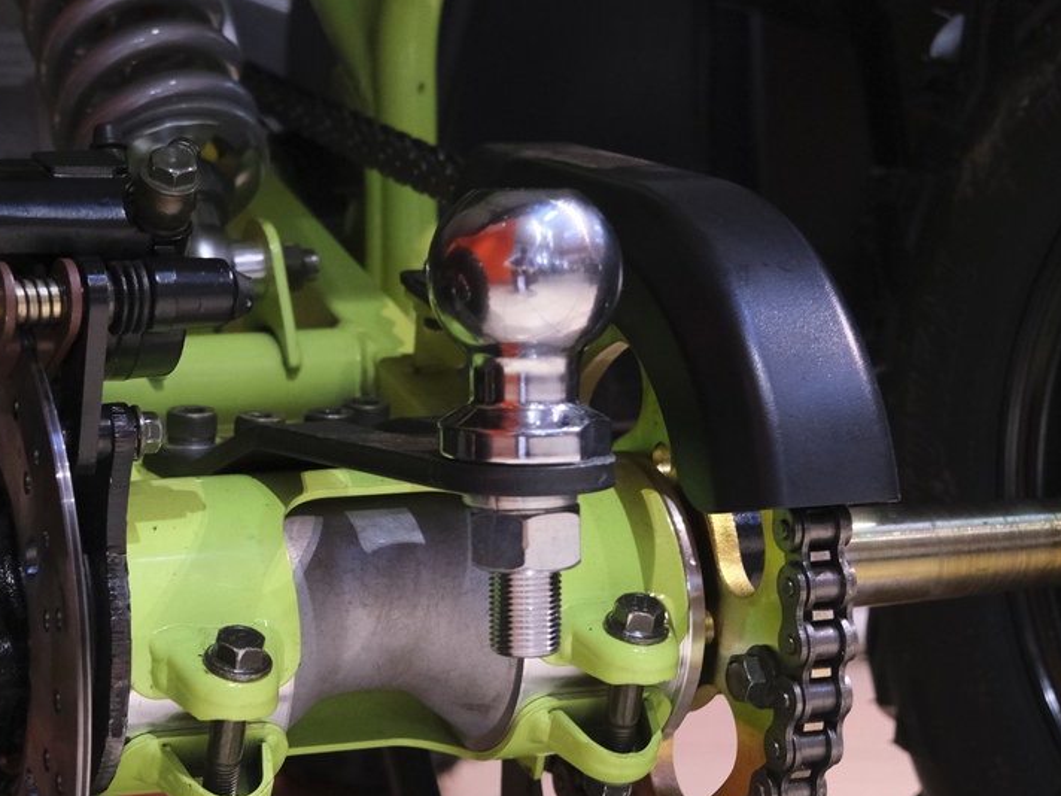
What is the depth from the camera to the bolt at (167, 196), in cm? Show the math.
Opposite edges: (166, 141), (166, 241)
Real span across the line of sight ≈ 2.6 cm
Span in the image = 241 - 141 = 100 px
Focal length ≈ 2580 px
Distance from the camera = focal length × real span / span in the image = 2580 × 2.6 / 100 = 67.1 cm
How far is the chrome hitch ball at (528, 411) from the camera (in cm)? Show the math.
Opposite edges: (522, 188), (522, 657)
Real span across the line of sight ≈ 12.2 cm
Span in the image = 657 - 188 = 469 px
Distance from the camera = focal length × real span / span in the image = 2580 × 12.2 / 469 = 67.1 cm
